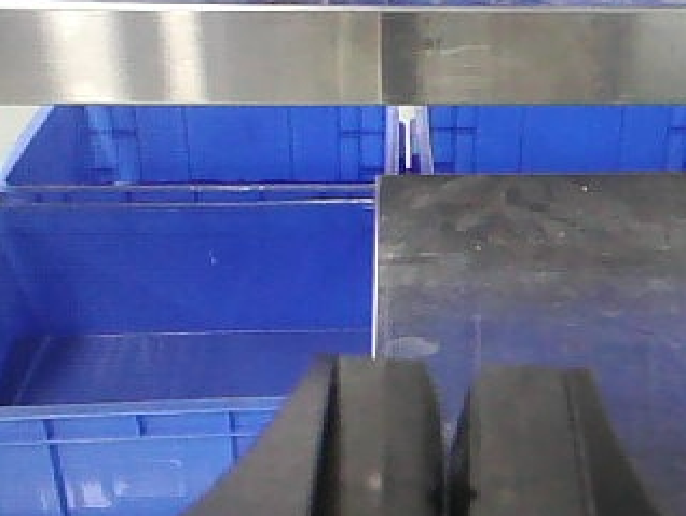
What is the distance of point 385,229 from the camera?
0.572m

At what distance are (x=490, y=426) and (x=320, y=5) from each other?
513 millimetres

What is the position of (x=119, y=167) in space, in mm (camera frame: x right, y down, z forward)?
(-314, -129, 1530)

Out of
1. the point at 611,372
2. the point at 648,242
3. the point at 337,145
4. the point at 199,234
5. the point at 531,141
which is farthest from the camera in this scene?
the point at 337,145

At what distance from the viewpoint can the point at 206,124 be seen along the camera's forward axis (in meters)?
1.488

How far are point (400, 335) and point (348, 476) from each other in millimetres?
399

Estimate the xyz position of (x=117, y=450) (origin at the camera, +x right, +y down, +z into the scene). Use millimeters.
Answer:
(-178, 152, 873)

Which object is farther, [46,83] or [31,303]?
[31,303]

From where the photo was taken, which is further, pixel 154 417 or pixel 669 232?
pixel 154 417

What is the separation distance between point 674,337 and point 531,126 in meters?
0.833

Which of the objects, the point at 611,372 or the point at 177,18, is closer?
the point at 611,372

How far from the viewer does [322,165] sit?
1511 millimetres

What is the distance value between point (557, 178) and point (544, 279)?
0.085 m

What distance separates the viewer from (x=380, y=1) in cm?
59.9

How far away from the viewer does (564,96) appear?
0.590m

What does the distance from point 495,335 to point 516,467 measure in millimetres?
402

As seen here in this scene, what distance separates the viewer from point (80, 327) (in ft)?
4.010

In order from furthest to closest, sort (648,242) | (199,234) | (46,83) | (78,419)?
(199,234) > (78,419) > (46,83) > (648,242)

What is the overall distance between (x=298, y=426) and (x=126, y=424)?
783 mm

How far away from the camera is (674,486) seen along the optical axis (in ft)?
1.327

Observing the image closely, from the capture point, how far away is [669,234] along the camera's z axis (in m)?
0.562

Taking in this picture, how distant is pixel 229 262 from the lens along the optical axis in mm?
1170

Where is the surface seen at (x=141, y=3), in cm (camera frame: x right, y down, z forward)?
(-11.1, -14.1, 59.5)
